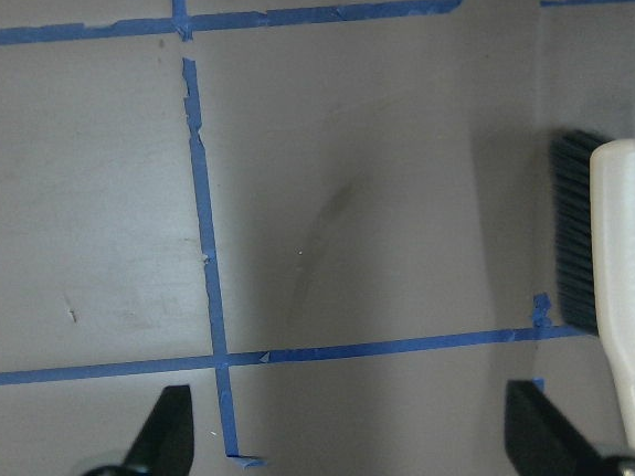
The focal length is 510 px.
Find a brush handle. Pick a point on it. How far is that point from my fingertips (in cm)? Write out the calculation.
Where the fingertips would meet: pixel (345, 396), depth: about 16.0 cm
Brush handle: pixel (620, 166), depth: about 31.2 cm
Forward = object depth - fingertip depth = 31.2 - 16.0 = 15.2 cm
Right of the fingertips: about 18.0 cm
Down from the fingertips: about -8.6 cm
Straight-line distance = sqrt(forward^2 + right^2 + down^2) = sqrt(15.2^2 + 18.0^2 + (-8.6)^2) = 25.1 cm
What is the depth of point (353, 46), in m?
0.341
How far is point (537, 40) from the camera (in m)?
0.345
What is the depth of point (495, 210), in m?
0.367
